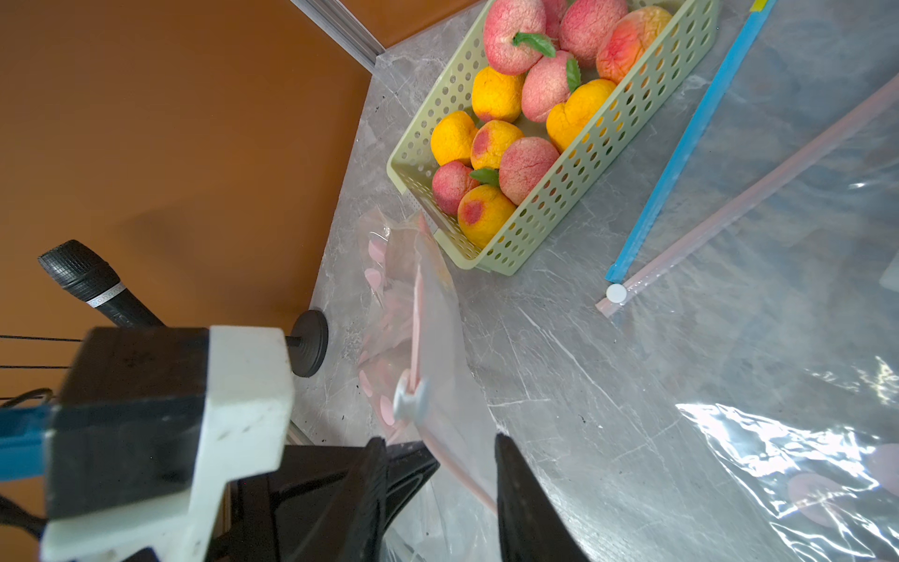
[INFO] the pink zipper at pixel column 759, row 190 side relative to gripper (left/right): right
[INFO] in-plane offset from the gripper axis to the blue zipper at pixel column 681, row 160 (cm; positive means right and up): 20.7, 4.8
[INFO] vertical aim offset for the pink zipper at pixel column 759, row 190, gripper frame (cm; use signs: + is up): 3.5
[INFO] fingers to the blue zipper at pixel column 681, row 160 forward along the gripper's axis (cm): 22.4
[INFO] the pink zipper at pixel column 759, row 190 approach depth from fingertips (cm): 17.9
